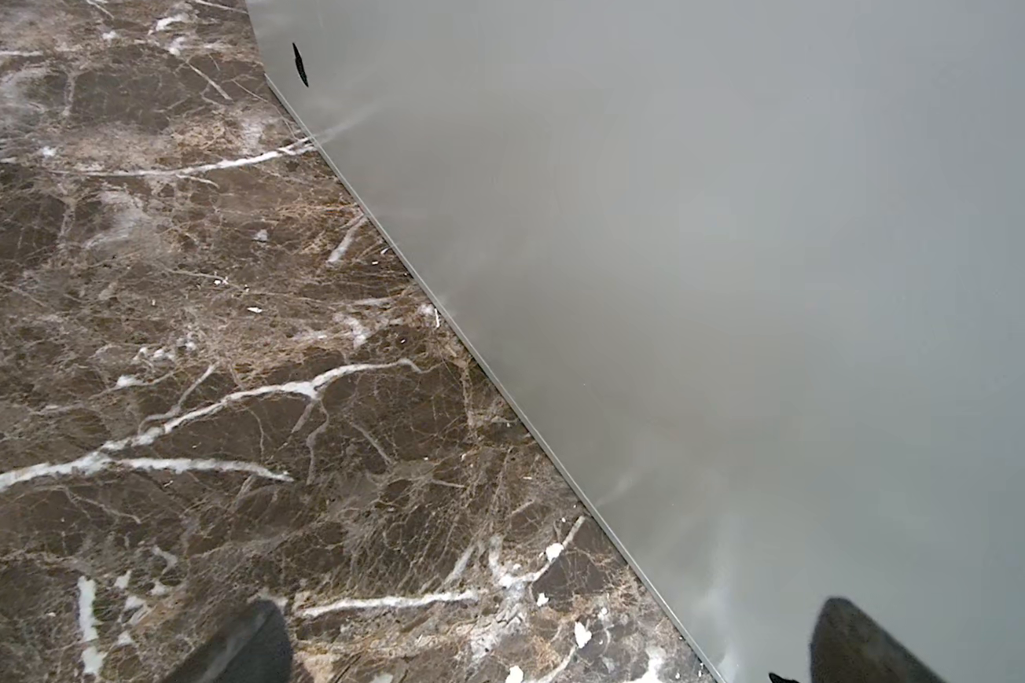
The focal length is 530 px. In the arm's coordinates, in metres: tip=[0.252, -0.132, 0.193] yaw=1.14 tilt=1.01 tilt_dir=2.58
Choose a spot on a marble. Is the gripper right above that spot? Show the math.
Marble: pixel (147, 407)
Going straight down, the gripper lands at: (463, 656)
Offset right in the image: about -0.170 m
Offset up in the image: about 0.106 m
Image right, in the arm's axes = (cos(yaw), sin(yaw)) = (cos(1.14), sin(1.14)) = (0.418, 0.909)
Image up, in the arm's axes = (-sin(yaw), cos(yaw)) = (-0.909, 0.418)
Move = offset right * image right + offset up * image up = -0.170 * (0.418, 0.909) + 0.106 * (-0.909, 0.418) = (-0.167, -0.110) m
Goal = tip + move = (0.252, -0.132) + (-0.167, -0.110) = (0.085, -0.242) m
Length of the move = sqrt((-0.167)^2 + (-0.110)^2) = 0.200 m
Lined up (within 0.02 m)? 0.200 >= 0.02, so no
